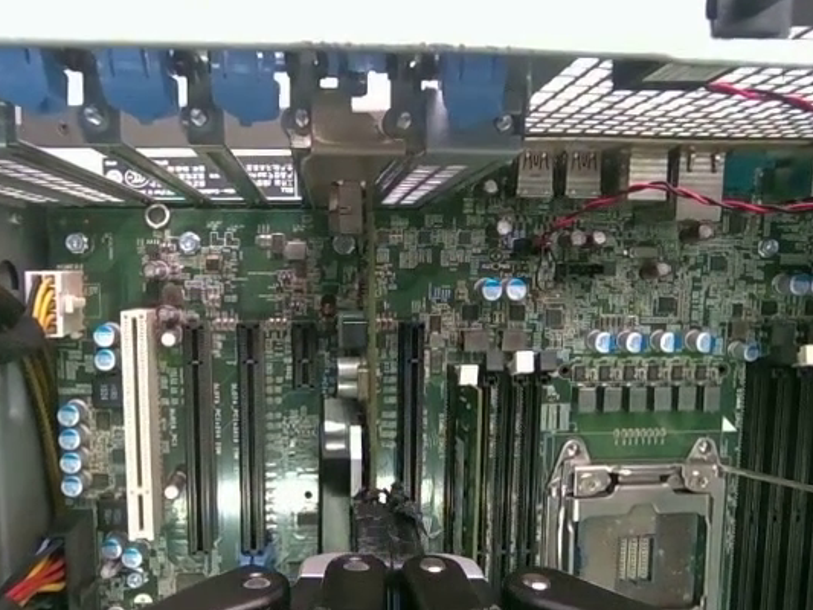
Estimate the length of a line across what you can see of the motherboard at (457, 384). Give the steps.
Actual span ≈ 27.7 cm
Edges: (58, 373), (755, 393)
Apparent span = √((755 - 58)² + (393 - 373)²) = 697 px
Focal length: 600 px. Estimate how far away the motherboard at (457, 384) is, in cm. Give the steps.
Depth = focal length × actual span / apparent span = 600 × 27.7 / 697 = 23.8 cm
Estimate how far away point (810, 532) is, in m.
0.251
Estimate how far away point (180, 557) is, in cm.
23.8
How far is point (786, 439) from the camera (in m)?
0.246
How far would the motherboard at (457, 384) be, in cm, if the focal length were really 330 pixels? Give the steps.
Depth = focal length × actual span / apparent span = 330 × 27.7 / 697 = 13.1 cm
